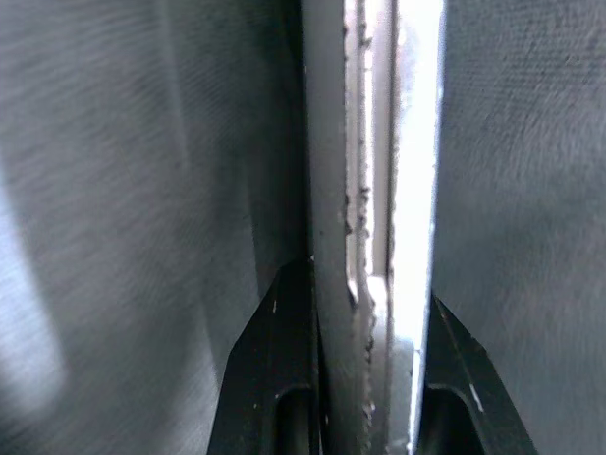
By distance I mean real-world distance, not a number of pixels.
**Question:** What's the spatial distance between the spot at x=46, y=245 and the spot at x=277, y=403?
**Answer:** roughly 4.9 cm

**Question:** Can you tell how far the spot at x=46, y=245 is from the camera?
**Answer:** roughly 6.9 cm

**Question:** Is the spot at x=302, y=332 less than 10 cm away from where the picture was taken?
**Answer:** yes

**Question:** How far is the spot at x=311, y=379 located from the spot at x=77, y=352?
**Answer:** roughly 4.9 cm

